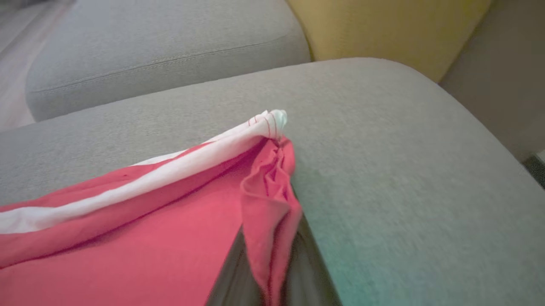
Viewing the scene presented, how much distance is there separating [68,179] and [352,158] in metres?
0.25

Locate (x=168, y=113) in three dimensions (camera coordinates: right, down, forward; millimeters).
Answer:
(-113, -61, 227)

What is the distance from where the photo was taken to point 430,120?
20.8cm

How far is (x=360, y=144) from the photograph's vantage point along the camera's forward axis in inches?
7.39

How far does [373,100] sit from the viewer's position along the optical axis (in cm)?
22.5

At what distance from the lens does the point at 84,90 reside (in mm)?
353

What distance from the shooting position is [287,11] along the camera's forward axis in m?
0.41

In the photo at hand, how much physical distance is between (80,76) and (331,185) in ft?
1.48

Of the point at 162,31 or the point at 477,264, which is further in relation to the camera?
the point at 162,31

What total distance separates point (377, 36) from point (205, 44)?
0.29 m

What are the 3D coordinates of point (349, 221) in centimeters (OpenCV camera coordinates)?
(5.4, 3.6, 14.9)

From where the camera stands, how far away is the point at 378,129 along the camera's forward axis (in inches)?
7.81

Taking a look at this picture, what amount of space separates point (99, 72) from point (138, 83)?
0.206 feet

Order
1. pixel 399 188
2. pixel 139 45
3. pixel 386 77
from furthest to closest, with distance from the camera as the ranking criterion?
pixel 139 45 > pixel 386 77 > pixel 399 188

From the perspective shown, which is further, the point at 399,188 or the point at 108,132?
the point at 108,132

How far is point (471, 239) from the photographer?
0.465 feet

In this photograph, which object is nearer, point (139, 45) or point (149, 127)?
point (149, 127)

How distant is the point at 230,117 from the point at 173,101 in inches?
3.16

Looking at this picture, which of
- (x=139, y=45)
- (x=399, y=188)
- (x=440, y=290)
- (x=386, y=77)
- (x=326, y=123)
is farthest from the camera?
(x=139, y=45)

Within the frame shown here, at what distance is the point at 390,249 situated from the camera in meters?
0.14

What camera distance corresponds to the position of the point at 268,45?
1.252 ft

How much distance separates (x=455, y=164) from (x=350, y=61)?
18.5 cm

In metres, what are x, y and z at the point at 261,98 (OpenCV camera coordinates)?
(-0.013, -0.080, 0.235)
